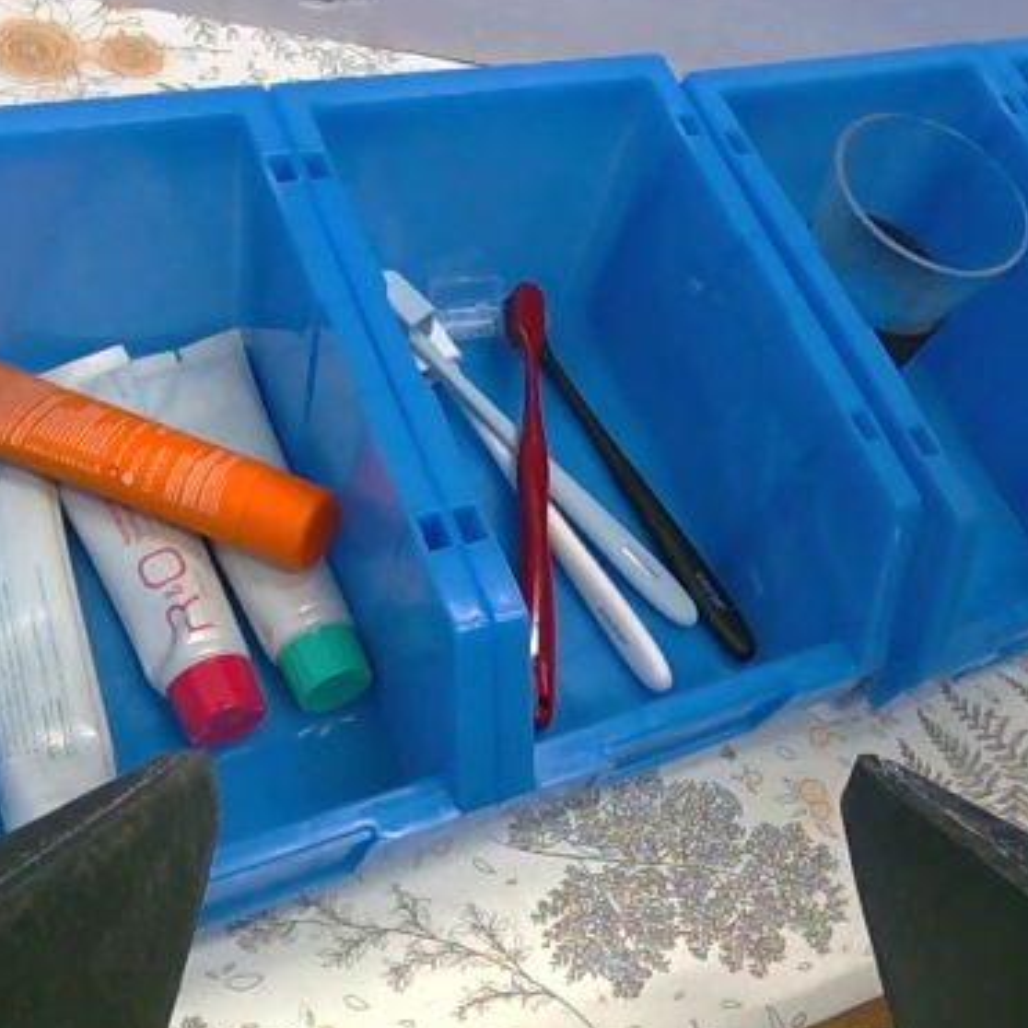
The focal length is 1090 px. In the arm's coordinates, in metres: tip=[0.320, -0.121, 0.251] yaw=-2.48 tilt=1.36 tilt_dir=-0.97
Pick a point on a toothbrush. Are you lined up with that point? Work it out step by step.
Toothbrush: pixel (592, 518)
Where the gripper would land if lowered straight down: (341, 1023)
Error right in the picture ≈ 0.077 m
Error up in the picture ≈ 0.191 m
Picture right, in the arm's axes = (cos(yaw), sin(yaw)) = (cos(-2.48), sin(-2.48)) = (-0.789, -0.614)
Picture up, in the arm's axes = (-sin(yaw), cos(yaw)) = (0.614, -0.789)
Move = error right × picture right + error up × picture up = 0.077 × (-0.789, -0.614) + 0.191 × (0.614, -0.789) = (0.057, -0.198) m
Goal = tip + move = (0.320, -0.121) + (0.057, -0.198) = (0.377, -0.319) m
Length of the move = √(0.057² + (-0.198)²) = 0.206 m
Lined up (within 0.02 m)? 0.206 ≥ 0.02, so no
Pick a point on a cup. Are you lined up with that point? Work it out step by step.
Cup: pixel (924, 216)
Where the gripper would land if lowered straight down: (341, 1023)
Error right in the picture ≈ 0.224 m
Error up in the picture ≈ 0.356 m
Picture right, in the arm's axes = (cos(yaw), sin(yaw)) = (cos(-2.48), sin(-2.48)) = (-0.789, -0.614)
Picture up, in the arm's axes = (-sin(yaw), cos(yaw)) = (0.614, -0.789)
Move = error right × picture right + error up × picture up = 0.224 × (-0.789, -0.614) + 0.356 × (0.614, -0.789) = (0.042, -0.418) m
Goal = tip + move = (0.320, -0.121) + (0.042, -0.418) = (0.362, -0.539) m
Length of the move = √(0.042² + (-0.418)²) = 0.420 m
Lined up (within 0.02 m)? 0.420 ≥ 0.02, so no
